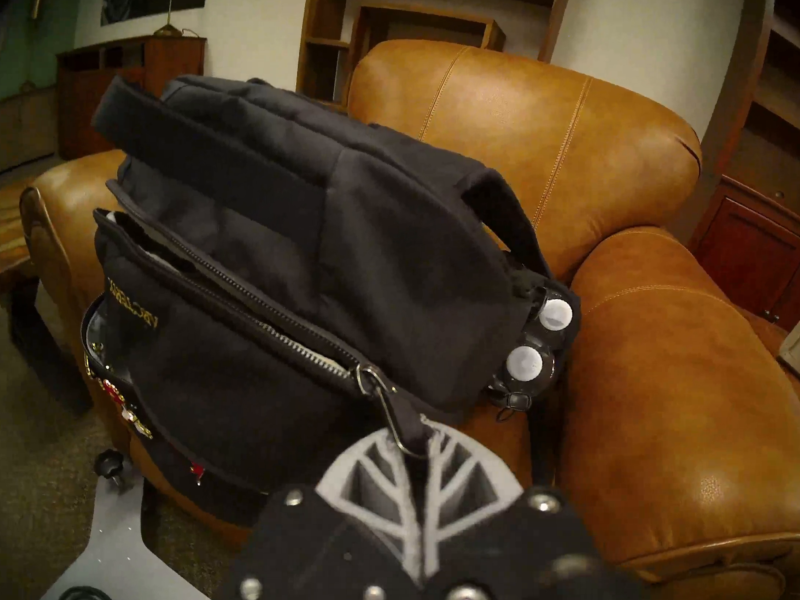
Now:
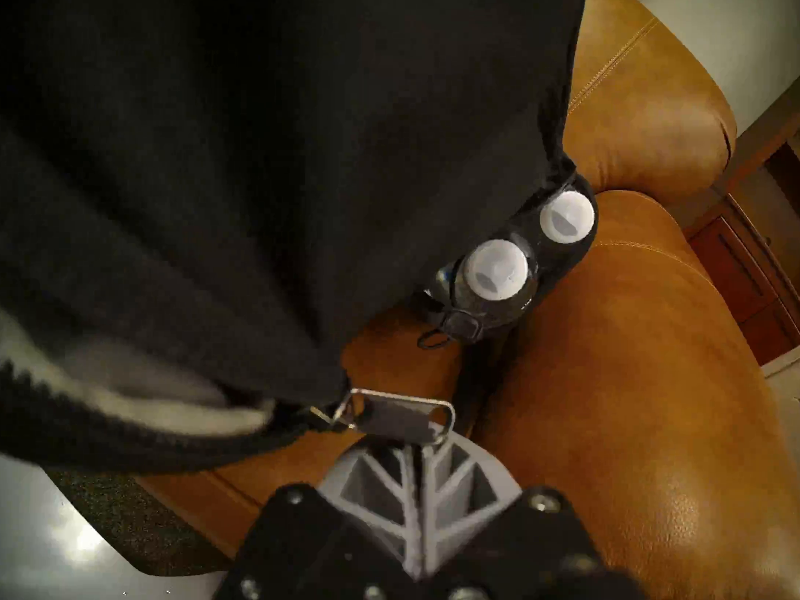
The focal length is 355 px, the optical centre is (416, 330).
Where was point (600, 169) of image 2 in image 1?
[592, 227]
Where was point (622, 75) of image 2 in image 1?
[579, 146]
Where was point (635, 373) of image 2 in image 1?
[645, 399]
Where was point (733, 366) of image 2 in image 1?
[724, 364]
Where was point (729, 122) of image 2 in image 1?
[686, 132]
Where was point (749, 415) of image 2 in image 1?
[739, 398]
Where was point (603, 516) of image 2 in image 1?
[642, 500]
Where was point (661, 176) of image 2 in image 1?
[646, 206]
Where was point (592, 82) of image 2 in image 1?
[556, 164]
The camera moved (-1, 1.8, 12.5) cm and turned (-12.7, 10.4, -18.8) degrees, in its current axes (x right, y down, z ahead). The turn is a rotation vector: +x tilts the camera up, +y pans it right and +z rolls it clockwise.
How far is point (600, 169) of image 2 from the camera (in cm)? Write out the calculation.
Same point in image 1: (592, 227)
Lens distortion: too large to triangulate
Estimated depth ≈ 56.1 cm
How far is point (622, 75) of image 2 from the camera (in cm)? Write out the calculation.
Same point in image 1: (579, 146)
Lens distortion: too large to triangulate
Estimated depth ≈ 49.4 cm
